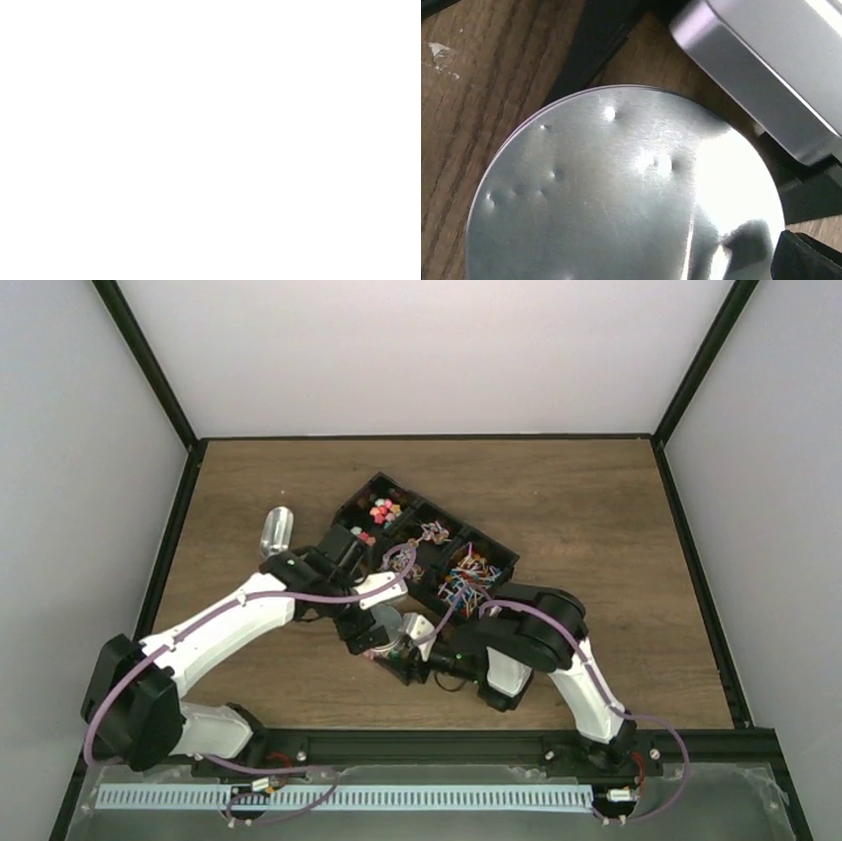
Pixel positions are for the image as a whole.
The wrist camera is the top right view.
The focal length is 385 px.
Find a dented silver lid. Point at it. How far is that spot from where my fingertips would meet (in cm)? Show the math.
Where the fingertips would meet: pixel (596, 257), depth ≈ 9.5 cm
Dented silver lid: pixel (620, 214), depth ≈ 9.7 cm
Forward = object depth - fingertip depth = 9.7 - 9.5 = 0.2 cm
Right of the fingertips ≈ 0.6 cm
Down from the fingertips ≈ -1.0 cm
Distance = √(forward² + right² + down²) = √(0.2² + 0.6² + (-1.0)²) = 1.2 cm
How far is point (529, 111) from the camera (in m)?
0.198
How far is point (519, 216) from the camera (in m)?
0.097
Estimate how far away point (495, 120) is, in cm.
19.7
